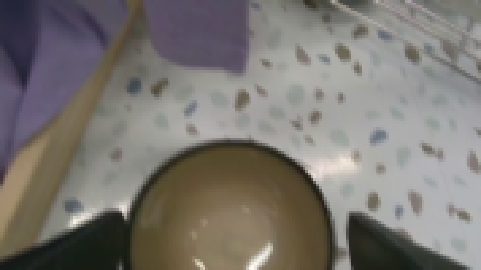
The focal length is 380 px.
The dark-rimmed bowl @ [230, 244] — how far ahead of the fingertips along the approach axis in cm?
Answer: 5.1 centimetres
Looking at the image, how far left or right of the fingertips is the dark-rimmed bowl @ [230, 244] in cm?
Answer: 0.9 centimetres to the left
